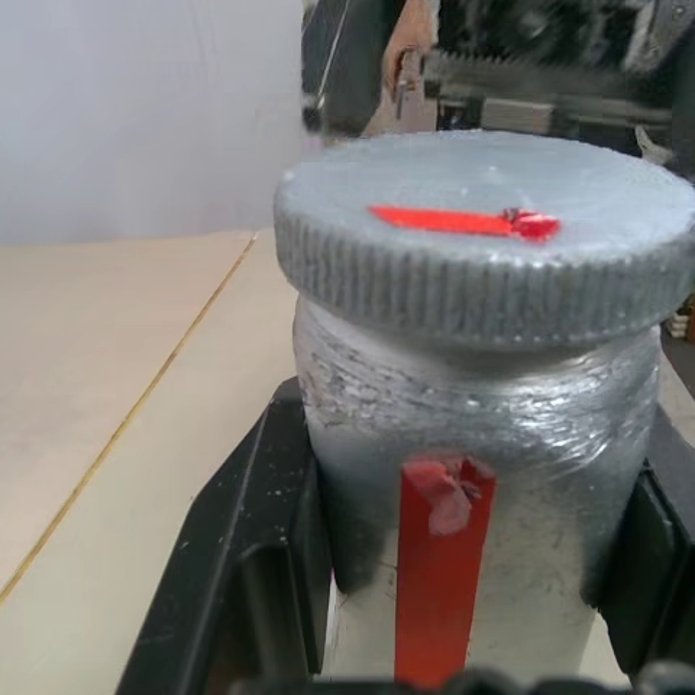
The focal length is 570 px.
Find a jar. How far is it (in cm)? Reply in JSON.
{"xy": [478, 368], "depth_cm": 5.4}
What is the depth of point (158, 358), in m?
0.452
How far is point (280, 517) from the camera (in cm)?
6.1
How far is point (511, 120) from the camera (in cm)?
13.5
